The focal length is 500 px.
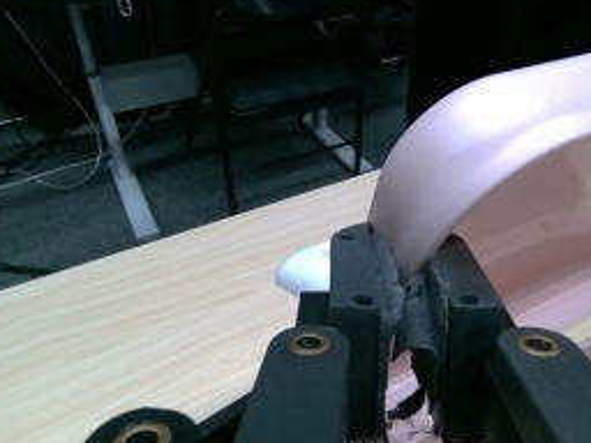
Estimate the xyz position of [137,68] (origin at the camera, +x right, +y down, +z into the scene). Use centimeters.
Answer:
(-47.5, -46.7, 160.8)

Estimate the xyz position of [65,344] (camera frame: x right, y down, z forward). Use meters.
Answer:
(-0.181, 0.099, 0.417)

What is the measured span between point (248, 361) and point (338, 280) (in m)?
0.323

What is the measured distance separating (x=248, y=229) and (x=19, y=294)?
8.31 inches

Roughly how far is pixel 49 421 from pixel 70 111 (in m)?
1.794

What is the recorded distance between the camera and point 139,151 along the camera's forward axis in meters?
1.966

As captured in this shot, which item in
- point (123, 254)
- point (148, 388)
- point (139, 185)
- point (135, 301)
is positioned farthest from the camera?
point (139, 185)

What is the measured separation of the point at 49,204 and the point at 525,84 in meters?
1.825

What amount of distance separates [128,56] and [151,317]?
1748mm

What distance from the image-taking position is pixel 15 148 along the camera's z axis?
2002mm

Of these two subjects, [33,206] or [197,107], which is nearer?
[197,107]

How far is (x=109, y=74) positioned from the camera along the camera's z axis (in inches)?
62.04

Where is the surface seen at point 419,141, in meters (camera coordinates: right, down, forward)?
(0.025, -0.016, 0.098)

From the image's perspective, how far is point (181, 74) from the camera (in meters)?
1.644

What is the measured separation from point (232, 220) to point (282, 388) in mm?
483

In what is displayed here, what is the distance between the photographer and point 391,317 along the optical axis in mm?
85

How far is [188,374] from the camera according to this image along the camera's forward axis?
385 mm

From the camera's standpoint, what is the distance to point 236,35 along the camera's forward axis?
1.234 m

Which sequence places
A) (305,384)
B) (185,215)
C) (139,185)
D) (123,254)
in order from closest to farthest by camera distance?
(305,384) < (123,254) < (185,215) < (139,185)

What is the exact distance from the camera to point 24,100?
6.140 feet

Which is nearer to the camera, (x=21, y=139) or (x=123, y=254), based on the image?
(x=123, y=254)

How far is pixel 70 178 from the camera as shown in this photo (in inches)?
71.96

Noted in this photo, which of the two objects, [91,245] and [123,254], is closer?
[123,254]
